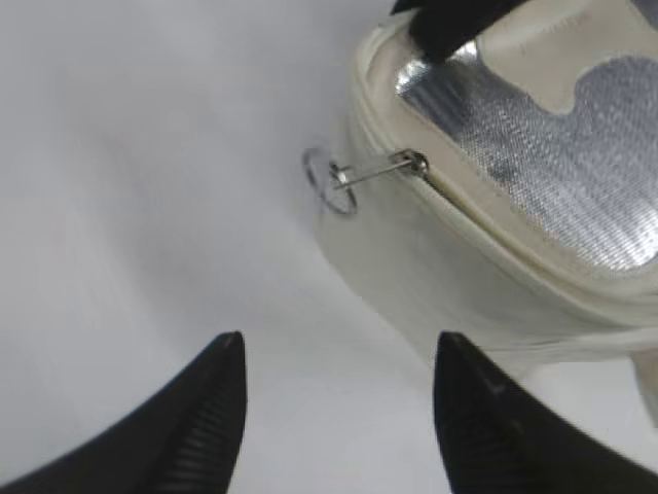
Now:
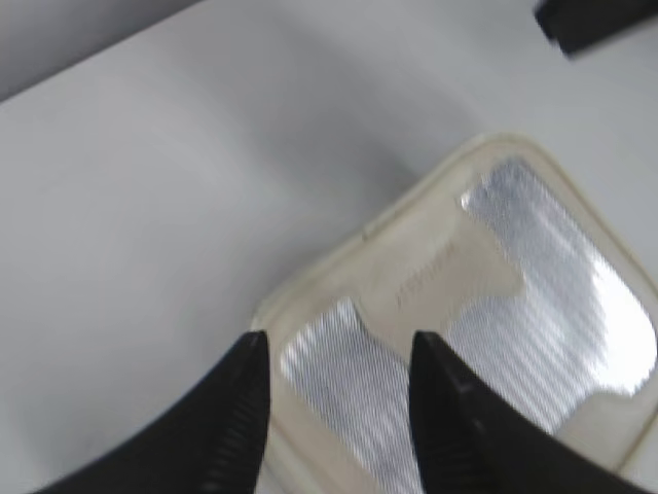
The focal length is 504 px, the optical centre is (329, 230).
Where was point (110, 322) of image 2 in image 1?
[186, 149]
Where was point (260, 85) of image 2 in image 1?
out of view
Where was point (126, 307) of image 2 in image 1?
[204, 138]
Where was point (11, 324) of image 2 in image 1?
[90, 134]
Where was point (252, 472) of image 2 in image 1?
on the gripper
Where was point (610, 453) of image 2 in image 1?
out of view
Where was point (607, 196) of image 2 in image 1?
out of view
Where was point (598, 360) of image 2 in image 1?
out of view
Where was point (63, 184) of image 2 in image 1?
[153, 23]
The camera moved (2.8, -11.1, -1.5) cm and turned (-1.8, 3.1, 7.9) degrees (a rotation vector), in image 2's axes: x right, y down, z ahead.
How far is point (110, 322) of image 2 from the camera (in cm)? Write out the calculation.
Same point in image 1: (186, 149)
Lens distortion: small
With the camera's turn undone = (186, 149) rotated by (1.8, -3.1, -7.9) degrees = (144, 154)
Shift in y = 154 - 322 = -168 px
Pixels from centre = 154 - 230 = -76 px
Depth = (focal length * move down - pixels from centre * move ahead) / shift = (504 * (-11.1) - (-76) * (-1.5)) / (-168) = (-5594.4 - 114) / (-168) = -5708.4 / (-168) = 34.0 cm
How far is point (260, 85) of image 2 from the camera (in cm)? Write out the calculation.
Same point in image 1: out of view, so can't triangulate
Depth by eye ~ 44.4 cm
